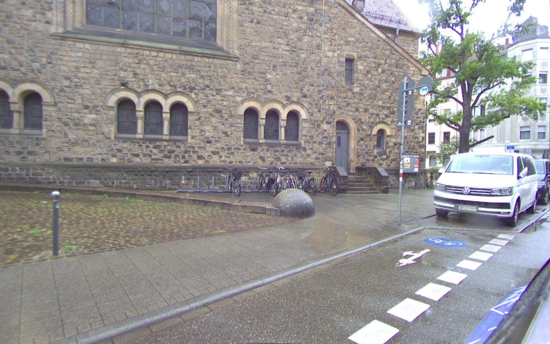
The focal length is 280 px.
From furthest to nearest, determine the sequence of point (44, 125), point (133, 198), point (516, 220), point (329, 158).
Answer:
point (329, 158) > point (44, 125) > point (133, 198) > point (516, 220)

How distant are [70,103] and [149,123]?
2886 mm

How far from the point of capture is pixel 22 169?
10575 millimetres

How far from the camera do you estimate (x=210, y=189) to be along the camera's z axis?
1198 cm

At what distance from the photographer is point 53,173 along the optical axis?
428 inches

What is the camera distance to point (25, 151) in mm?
10708

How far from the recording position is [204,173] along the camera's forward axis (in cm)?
1240

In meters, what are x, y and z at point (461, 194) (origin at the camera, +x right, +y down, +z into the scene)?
(5.08, 0.66, 7.60)

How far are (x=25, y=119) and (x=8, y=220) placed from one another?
746 centimetres

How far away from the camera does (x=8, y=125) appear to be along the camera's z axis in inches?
427

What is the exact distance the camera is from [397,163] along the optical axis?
54.5 feet

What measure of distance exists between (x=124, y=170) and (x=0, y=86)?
511 cm

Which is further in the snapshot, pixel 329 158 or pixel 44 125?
pixel 329 158

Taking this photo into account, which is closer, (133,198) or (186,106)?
(133,198)

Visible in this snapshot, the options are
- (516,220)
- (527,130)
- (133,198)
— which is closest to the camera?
(516,220)

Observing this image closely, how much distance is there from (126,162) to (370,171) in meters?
11.4

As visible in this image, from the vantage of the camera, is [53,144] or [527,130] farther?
[527,130]

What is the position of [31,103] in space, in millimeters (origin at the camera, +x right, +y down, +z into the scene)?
(-9316, -2455, 11050)

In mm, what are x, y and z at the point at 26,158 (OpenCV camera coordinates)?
(-9214, -354, 10685)

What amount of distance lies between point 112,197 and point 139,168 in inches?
116

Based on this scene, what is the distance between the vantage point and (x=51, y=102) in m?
10.9

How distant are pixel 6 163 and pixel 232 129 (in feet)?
27.8

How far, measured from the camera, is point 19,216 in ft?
19.8
